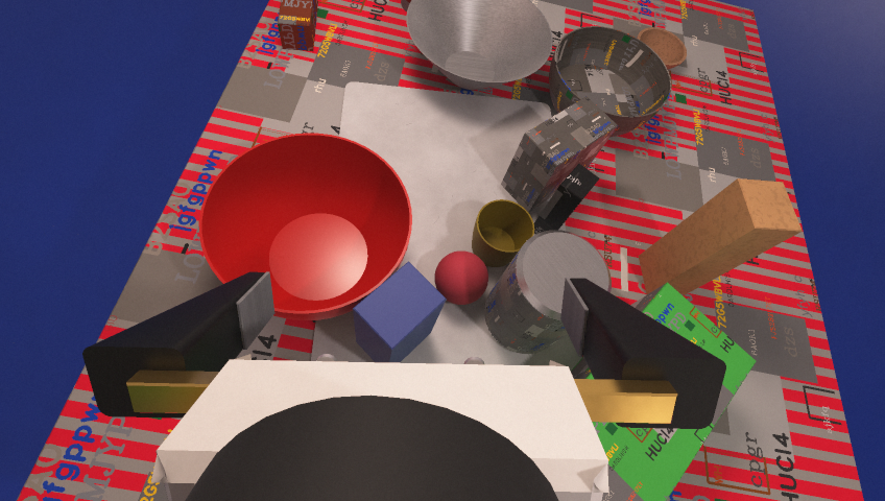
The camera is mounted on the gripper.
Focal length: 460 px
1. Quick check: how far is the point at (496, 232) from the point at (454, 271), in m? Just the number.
0.09
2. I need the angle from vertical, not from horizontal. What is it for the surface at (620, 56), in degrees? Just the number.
16
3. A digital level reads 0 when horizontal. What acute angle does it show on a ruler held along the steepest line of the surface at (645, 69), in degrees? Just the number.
79
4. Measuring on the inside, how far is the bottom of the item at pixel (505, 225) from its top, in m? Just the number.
0.04
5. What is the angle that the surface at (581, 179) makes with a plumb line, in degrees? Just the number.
90
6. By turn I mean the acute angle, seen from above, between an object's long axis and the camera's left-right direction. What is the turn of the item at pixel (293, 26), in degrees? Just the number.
87
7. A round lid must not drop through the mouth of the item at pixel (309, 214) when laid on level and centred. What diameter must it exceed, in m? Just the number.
0.16
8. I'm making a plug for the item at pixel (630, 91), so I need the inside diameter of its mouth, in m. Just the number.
0.14
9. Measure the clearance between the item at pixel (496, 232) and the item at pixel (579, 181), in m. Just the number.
0.02
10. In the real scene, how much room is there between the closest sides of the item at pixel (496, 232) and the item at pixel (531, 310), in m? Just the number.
0.01
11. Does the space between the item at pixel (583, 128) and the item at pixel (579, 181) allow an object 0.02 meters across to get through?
No.
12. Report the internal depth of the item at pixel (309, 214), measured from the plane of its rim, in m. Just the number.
0.08
